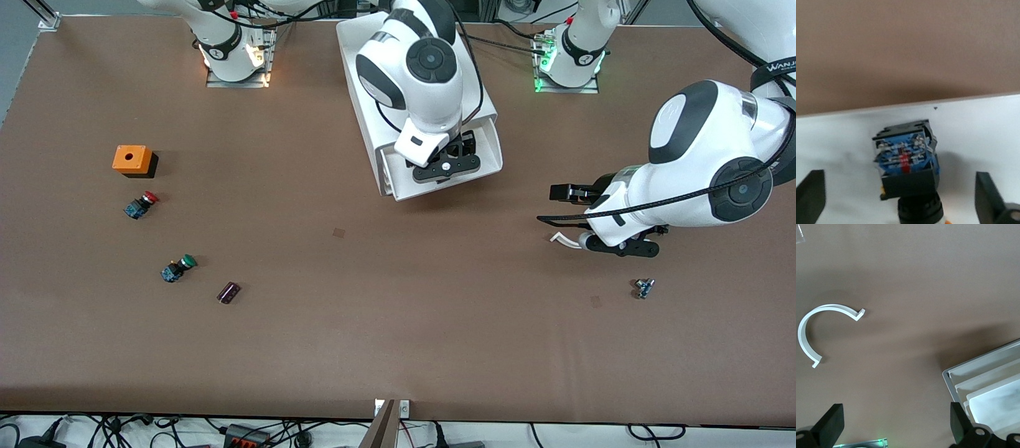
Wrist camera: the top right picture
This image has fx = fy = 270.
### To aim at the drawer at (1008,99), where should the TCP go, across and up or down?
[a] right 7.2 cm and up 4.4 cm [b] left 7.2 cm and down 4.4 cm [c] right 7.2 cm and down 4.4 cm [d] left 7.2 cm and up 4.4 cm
a

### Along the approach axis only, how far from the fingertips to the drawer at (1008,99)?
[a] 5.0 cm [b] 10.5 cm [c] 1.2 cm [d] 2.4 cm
d

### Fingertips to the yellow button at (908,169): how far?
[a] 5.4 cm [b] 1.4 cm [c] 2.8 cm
b

